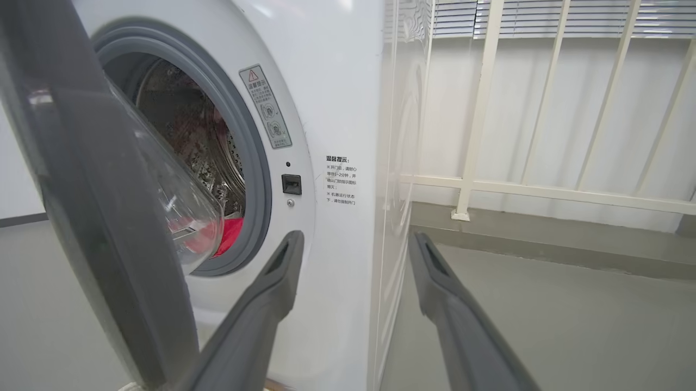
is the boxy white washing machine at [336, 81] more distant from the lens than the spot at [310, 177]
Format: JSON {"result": false}
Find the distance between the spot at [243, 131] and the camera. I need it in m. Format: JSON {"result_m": 0.279}
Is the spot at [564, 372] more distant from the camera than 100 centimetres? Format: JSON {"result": false}
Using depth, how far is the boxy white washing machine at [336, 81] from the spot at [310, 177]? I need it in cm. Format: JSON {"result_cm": 10.0}
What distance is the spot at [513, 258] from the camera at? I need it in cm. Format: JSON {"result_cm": 93.5}
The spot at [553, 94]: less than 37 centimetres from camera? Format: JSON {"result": false}
